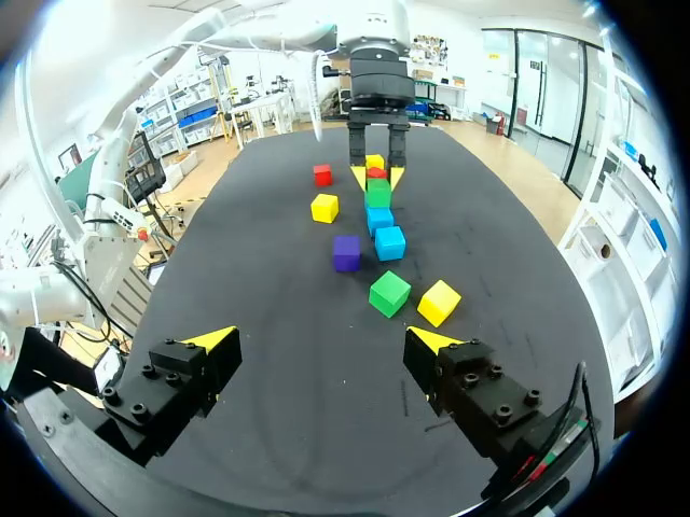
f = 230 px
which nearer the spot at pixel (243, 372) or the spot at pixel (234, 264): The spot at pixel (243, 372).
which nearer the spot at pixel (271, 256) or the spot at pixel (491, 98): The spot at pixel (271, 256).
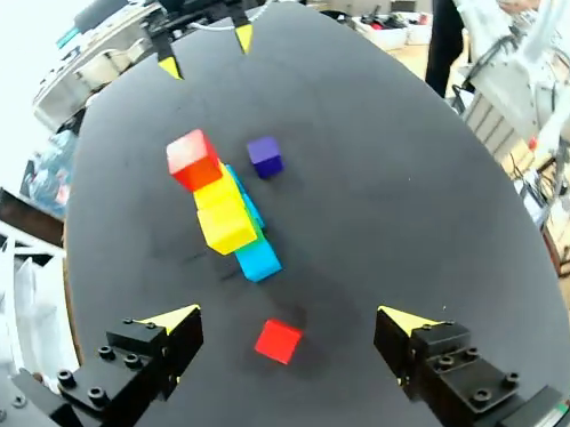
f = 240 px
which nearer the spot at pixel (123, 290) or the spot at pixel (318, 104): The spot at pixel (123, 290).
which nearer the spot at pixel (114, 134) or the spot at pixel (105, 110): The spot at pixel (114, 134).
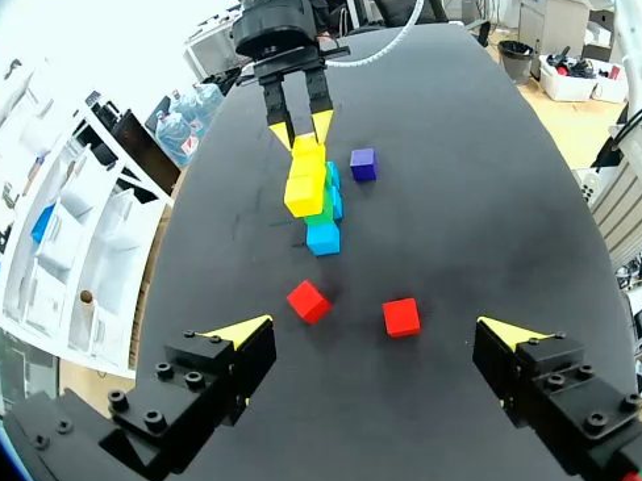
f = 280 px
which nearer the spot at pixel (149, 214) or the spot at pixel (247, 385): The spot at pixel (247, 385).
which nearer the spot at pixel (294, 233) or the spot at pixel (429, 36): The spot at pixel (294, 233).
